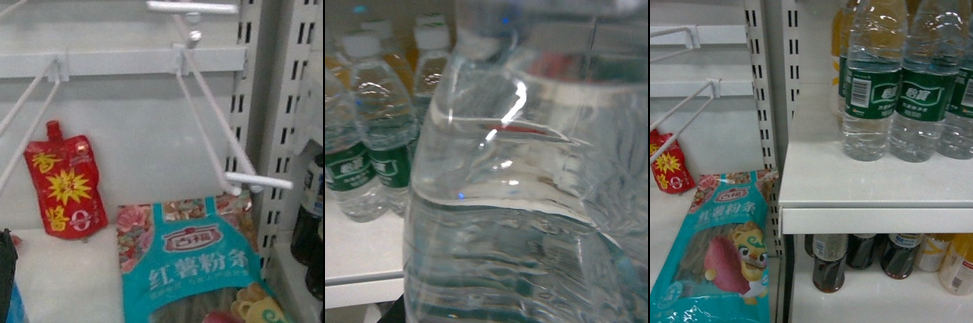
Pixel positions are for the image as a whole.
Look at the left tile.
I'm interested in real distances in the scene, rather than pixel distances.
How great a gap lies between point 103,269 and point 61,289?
0.06 metres

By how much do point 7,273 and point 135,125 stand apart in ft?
1.69

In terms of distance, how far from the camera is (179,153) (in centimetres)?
63.8

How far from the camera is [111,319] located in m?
0.53

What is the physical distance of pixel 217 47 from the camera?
1.788 ft

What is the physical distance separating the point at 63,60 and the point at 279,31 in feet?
0.93

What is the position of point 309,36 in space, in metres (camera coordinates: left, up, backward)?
(-0.190, 0.162, -0.569)

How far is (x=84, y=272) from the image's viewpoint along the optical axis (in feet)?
1.95

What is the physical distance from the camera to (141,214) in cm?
65.9

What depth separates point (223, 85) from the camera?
59.3 cm

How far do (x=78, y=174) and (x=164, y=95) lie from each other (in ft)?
0.53

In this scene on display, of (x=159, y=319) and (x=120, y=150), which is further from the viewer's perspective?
(x=120, y=150)

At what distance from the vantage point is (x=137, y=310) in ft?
1.71

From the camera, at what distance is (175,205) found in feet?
2.19

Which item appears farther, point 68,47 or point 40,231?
point 40,231

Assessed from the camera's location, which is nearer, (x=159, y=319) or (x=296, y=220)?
(x=159, y=319)

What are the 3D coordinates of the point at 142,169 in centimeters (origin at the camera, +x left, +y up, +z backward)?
(2.8, -1.2, -64.3)

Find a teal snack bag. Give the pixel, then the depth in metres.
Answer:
(205, 319), 0.476 metres
